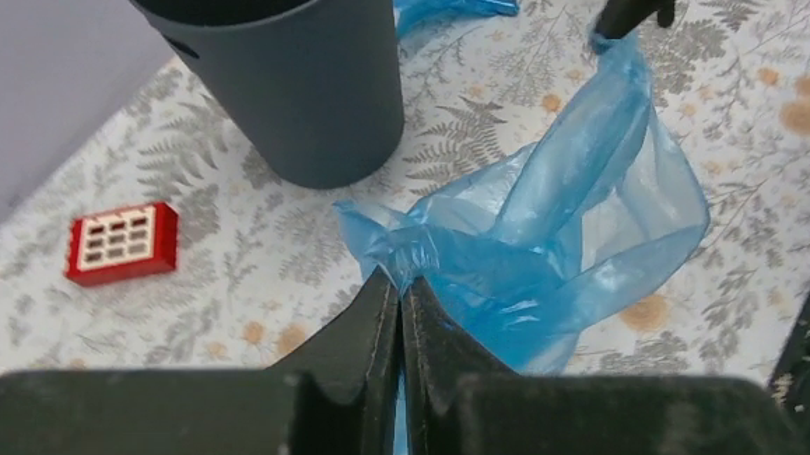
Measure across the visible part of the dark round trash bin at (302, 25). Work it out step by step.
Real size ≈ 16.5 cm
Edges: (165, 38), (392, 17)
Size in the image = √((392 - 165)² + (38 - 17)²) = 228 px
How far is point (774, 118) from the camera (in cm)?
53.6
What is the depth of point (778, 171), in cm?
51.1
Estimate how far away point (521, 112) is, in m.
0.574
